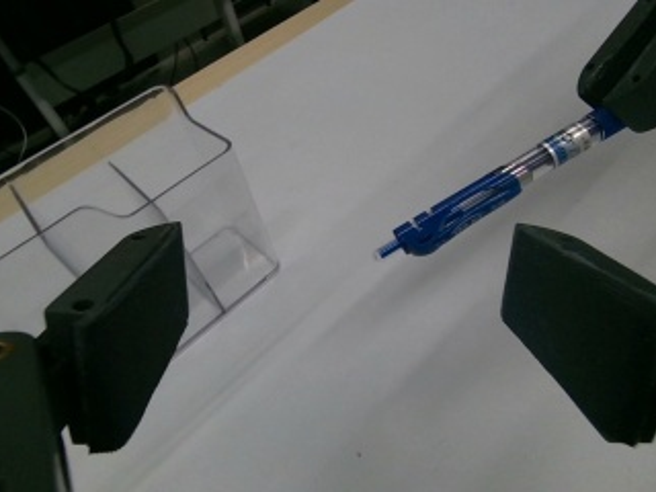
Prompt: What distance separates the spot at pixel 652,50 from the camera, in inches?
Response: It's 6.1 in away.

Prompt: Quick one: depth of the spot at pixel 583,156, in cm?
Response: 27.0 cm.

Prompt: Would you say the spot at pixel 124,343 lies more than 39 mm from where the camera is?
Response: yes

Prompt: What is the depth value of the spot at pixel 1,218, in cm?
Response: About 19.7 cm.

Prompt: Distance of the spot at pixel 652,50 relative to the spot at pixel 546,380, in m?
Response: Estimated: 0.130 m.

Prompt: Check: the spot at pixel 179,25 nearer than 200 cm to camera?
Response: yes

